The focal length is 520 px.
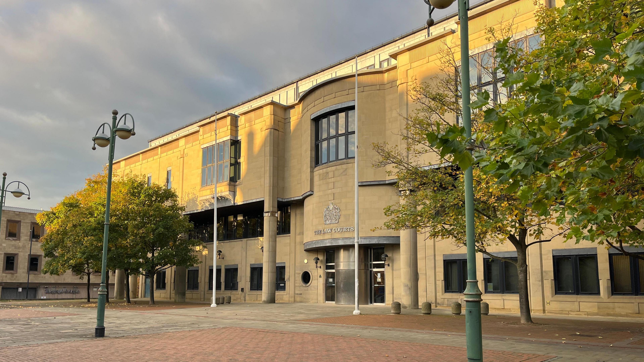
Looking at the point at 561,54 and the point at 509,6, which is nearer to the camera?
the point at 561,54

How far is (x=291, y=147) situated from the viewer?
4397 centimetres

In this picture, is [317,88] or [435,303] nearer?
[435,303]

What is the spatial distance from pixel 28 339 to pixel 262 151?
29.5 m

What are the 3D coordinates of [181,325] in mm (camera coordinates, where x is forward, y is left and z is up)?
(21641, 5904, -6059)

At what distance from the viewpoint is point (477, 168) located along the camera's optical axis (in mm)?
19047

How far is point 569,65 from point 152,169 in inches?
2037

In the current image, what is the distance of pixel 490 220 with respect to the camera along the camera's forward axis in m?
19.0

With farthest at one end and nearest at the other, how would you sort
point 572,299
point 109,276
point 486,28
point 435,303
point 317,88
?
point 109,276 → point 317,88 → point 435,303 → point 572,299 → point 486,28

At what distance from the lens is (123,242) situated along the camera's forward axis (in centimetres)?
3922

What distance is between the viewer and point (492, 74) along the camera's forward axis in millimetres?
21984

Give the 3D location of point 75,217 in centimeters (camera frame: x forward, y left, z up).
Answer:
(4050, 1934, -285)

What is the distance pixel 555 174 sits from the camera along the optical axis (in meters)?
8.86

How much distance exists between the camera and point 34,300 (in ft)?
188

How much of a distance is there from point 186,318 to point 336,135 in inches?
704

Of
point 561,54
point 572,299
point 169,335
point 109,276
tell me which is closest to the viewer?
point 561,54

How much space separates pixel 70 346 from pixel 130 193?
2977 centimetres

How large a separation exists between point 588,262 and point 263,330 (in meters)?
17.6

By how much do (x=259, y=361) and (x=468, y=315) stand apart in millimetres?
5571

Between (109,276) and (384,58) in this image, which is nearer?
(384,58)

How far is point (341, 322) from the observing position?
2297cm

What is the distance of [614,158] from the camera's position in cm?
627

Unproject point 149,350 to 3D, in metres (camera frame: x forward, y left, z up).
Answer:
(13.80, 4.61, -4.54)
